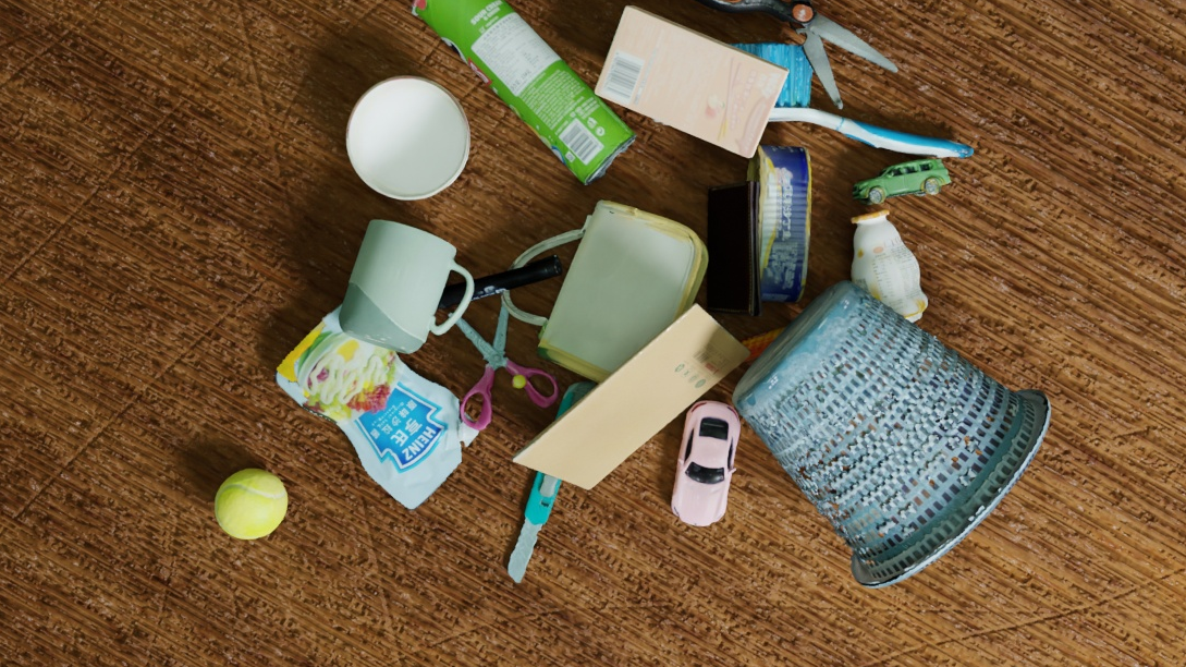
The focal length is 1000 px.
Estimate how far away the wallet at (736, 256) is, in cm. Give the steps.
Edges: (730, 183), (735, 314)
True size across the view ≈ 12.1 cm
Size in the image = √((735 − 730)² + (314 − 183)²) = 131 px
Distance = focal length × true size / size in the image = 1000 × 12.1 / 131 = 92.4 cm
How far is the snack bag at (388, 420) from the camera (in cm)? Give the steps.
Edges: (310, 331), (451, 473)
True size across the view ≈ 19.2 cm
Size in the image = √((451 − 310)² + (473 − 331)²) = 200 px
Distance = focal length × true size / size in the image = 1000 × 19.2 / 200 = 96.0 cm
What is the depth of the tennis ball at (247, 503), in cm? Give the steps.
Edges: (214, 503), (288, 503)
True size across the view ≈ 7.0 cm
Size in the image = 288 − 214 = 74 px
Distance = focal length × true size / size in the image = 1000 × 7.0 / 74 = 94.6 cm
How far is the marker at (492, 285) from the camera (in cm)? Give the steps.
Edges: (439, 300), (561, 262)
True size across the view ≈ 12.1 cm
Size in the image = √((561 − 439)² + (300 − 262)²) = 128 px
Distance = focal length × true size / size in the image = 1000 × 12.1 / 128 = 94.5 cm
